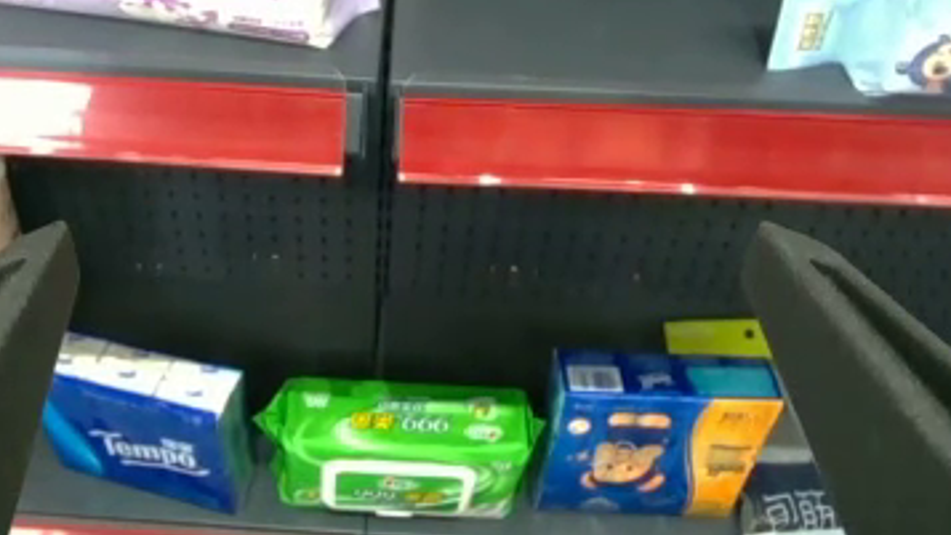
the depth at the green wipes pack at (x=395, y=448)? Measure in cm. 62 cm
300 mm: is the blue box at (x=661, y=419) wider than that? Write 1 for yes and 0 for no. 0
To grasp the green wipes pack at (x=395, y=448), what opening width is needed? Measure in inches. 4 in
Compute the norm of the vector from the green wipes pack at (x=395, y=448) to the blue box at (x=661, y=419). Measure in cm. 19 cm
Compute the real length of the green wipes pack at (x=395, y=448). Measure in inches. 7 in
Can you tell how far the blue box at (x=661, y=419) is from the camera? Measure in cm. 62 cm
